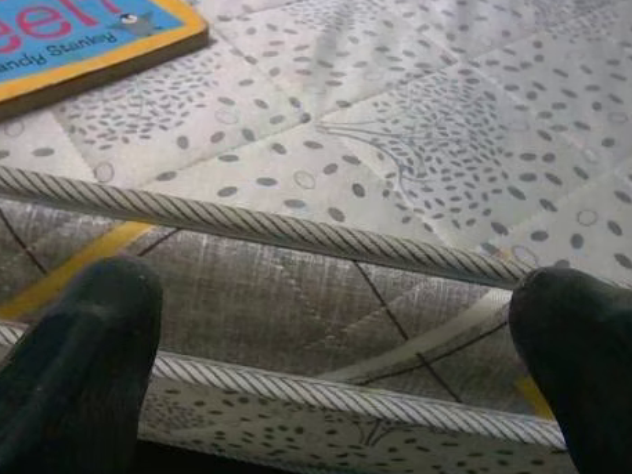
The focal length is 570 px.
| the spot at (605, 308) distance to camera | 8 centimetres |
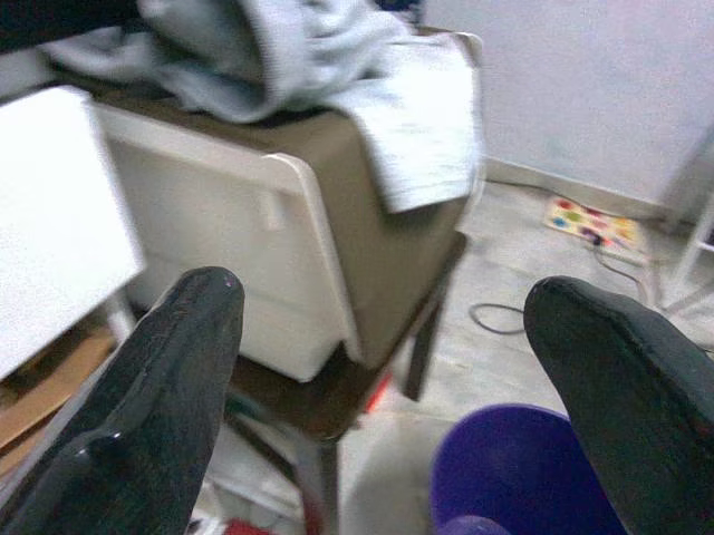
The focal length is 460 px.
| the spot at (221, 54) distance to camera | 28 centimetres |
